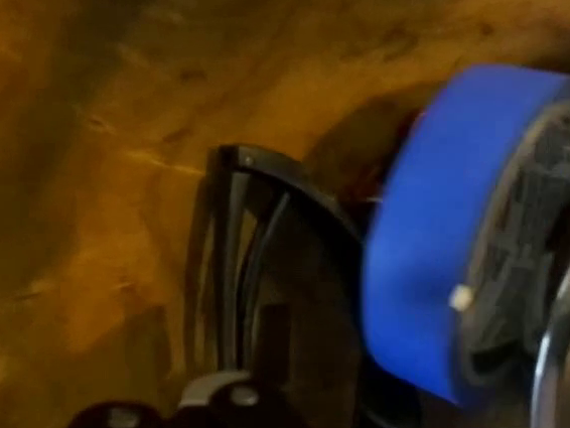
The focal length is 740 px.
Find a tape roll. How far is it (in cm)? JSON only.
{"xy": [487, 170], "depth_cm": 16.4}
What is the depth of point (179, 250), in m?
0.209
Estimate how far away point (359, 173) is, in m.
0.222
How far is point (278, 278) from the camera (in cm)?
21.2
